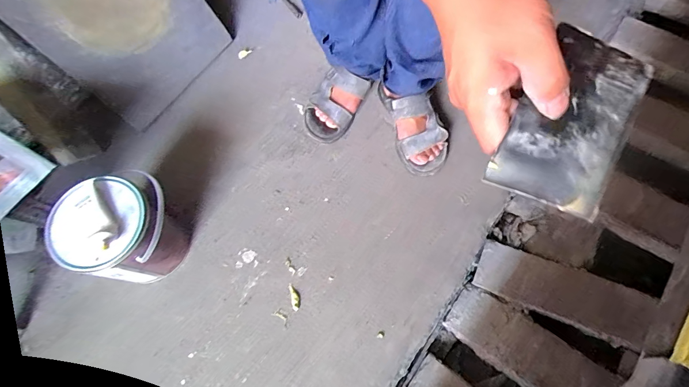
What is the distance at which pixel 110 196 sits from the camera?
0.555 m

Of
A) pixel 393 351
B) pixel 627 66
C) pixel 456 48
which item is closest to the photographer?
pixel 456 48

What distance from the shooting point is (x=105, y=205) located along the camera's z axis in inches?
21.40

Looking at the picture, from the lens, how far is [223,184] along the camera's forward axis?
72.3cm

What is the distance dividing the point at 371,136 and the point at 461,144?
0.187 meters

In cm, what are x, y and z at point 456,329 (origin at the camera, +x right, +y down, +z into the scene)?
(21.8, 26.4, 68.6)

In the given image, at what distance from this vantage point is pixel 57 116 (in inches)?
32.37

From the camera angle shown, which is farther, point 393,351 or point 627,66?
point 393,351

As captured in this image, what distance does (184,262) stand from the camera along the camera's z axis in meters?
0.684

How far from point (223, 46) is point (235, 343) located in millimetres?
656

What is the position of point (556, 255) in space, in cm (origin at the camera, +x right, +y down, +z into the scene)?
(42.8, 12.5, 71.3)

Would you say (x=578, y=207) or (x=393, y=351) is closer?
(x=578, y=207)

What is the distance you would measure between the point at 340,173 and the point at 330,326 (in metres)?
0.301

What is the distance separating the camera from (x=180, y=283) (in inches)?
26.47

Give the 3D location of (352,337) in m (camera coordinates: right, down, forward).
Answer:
(0.015, 0.260, 0.637)

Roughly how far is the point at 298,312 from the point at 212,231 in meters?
0.232

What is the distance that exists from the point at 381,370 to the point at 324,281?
0.599 ft

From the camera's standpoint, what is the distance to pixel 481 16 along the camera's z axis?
211 millimetres

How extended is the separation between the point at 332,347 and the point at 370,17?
0.583m

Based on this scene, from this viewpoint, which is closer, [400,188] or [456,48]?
[456,48]

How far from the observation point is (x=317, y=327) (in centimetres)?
64.3

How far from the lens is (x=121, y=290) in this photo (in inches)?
25.36

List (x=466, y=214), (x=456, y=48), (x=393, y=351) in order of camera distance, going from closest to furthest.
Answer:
1. (x=456, y=48)
2. (x=393, y=351)
3. (x=466, y=214)
